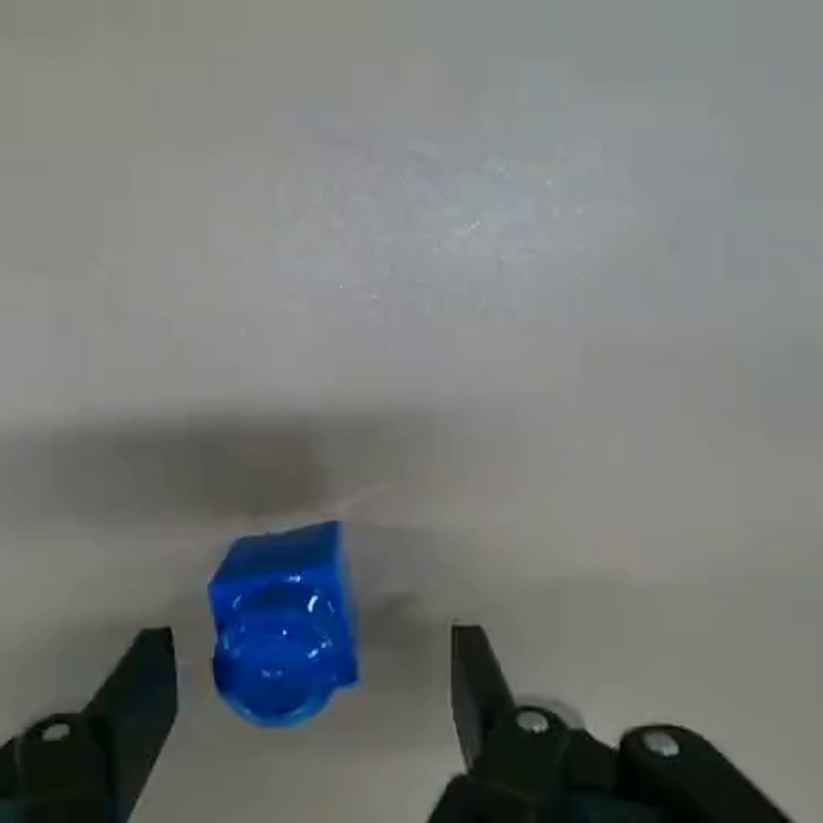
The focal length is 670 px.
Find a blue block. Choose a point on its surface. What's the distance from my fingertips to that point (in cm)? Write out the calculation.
Where the fingertips would meet: at (317, 647), depth ≈ 15.6 cm
Blue block: at (280, 587), depth ≈ 14.7 cm
Ahead = object depth - fingertip depth = 14.7 - 15.6 = -0.9 cm
Right of the fingertips ≈ -0.8 cm
Down from the fingertips ≈ -1.6 cm
Total distance = sqrt(ahead^2 + right^2 + down^2) = sqrt((-0.9)^2 + (-0.8)^2 + (-1.6)^2) = 2.0 cm
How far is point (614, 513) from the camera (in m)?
0.188
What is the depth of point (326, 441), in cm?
18.6
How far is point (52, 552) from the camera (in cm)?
18.9
